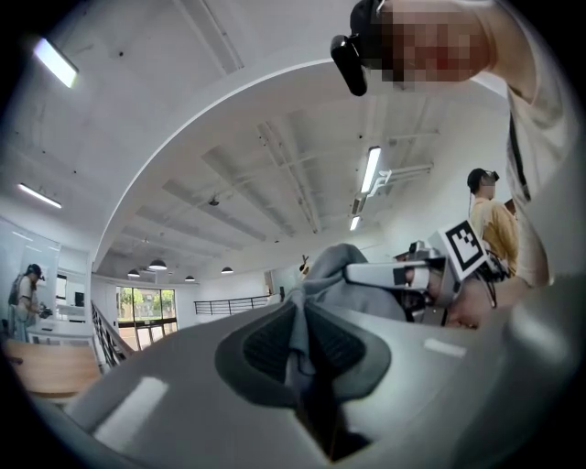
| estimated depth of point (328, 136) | 2.075 metres |
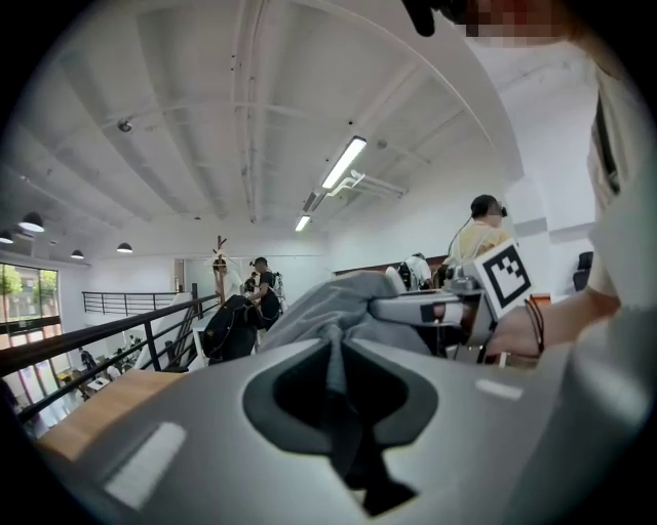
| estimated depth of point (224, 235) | 4.673 metres |
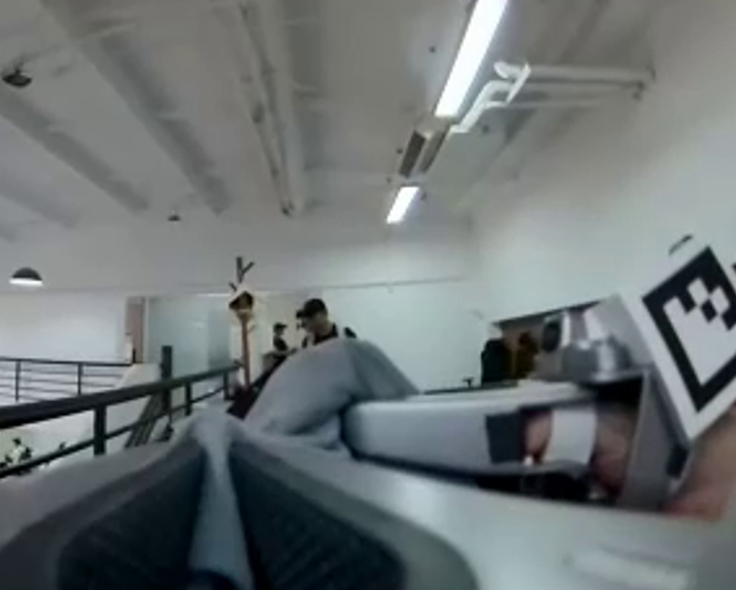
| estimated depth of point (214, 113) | 3.481 metres |
